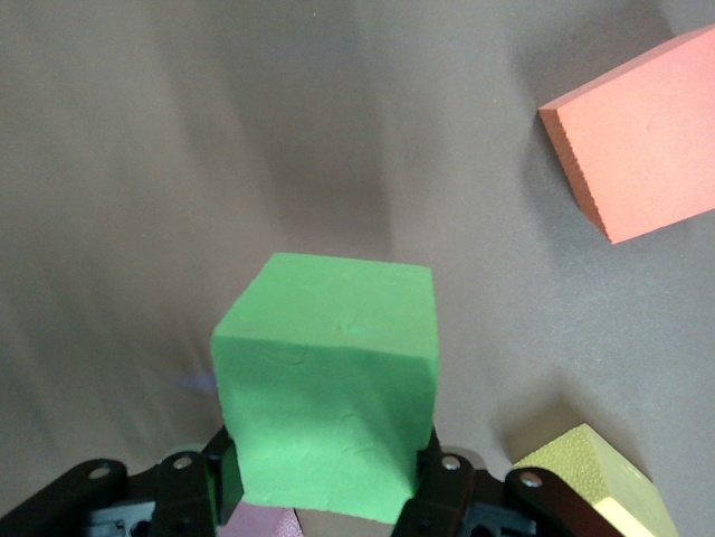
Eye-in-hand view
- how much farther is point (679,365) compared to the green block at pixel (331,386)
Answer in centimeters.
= 12.3
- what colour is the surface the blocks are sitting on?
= grey
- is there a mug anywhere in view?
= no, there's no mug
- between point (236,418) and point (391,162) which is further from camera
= point (391,162)
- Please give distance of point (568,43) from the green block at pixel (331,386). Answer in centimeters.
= 19.2
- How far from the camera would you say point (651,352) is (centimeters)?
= 24.2
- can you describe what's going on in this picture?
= a black gripper is holding a green block above a plain grey surface. a salmon pink block sits at the upper right and a pale yellow one at the lower right, with part of a purple one peeking out at the bottom. the blocks cast soft shadows on the surface.
